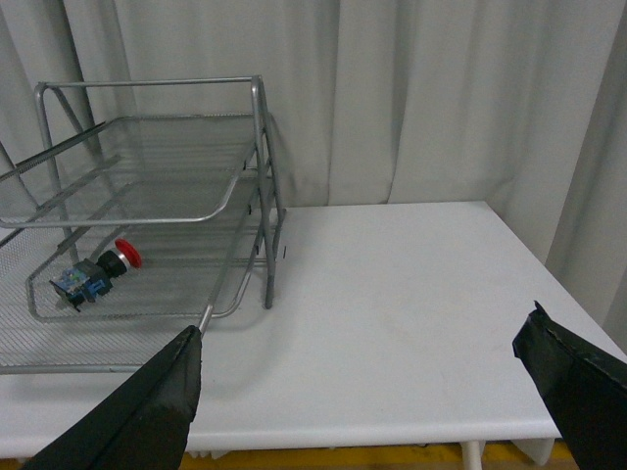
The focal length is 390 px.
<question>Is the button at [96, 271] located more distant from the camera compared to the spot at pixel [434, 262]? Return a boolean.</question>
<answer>False</answer>
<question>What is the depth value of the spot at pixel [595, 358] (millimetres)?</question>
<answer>78 mm</answer>
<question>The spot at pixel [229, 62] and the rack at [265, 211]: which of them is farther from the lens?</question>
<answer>The spot at pixel [229, 62]</answer>
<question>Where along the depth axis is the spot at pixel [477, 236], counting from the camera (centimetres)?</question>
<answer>64.2 cm</answer>
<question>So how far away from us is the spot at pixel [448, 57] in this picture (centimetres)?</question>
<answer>59.2 cm</answer>
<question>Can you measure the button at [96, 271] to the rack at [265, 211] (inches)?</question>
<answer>8.2 in</answer>
